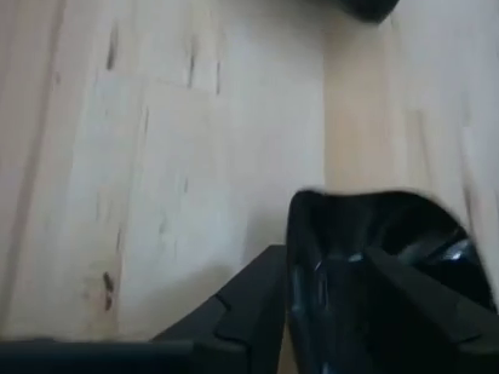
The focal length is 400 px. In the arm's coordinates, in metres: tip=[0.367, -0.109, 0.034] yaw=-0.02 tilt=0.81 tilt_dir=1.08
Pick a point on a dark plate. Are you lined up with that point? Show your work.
Dark plate: pixel (332, 235)
Spot straight below the gripper: (300, 268)
Offset right in the picture ≈ 0.012 m
Offset up in the picture ≈ 0.012 m
Picture right, in the arm's axes = (cos(yaw), sin(yaw)) = (cos(-0.02), sin(-0.02)) = (1.000, -0.020)
Picture up, in the arm's axes = (-sin(yaw), cos(yaw)) = (0.020, 1.000)
Move = offset right * picture right + offset up * picture up = 0.012 * (1.000, -0.020) + 0.012 * (0.020, 1.000) = (0.012, 0.012) m
Goal = tip + move = (0.367, -0.109) + (0.012, 0.012) = (0.379, -0.097) m
Length of the move = sqrt(0.012^2 + 0.012^2) = 0.017 m
Lined up (within 0.02 m)? 0.017 < 0.02, so yes
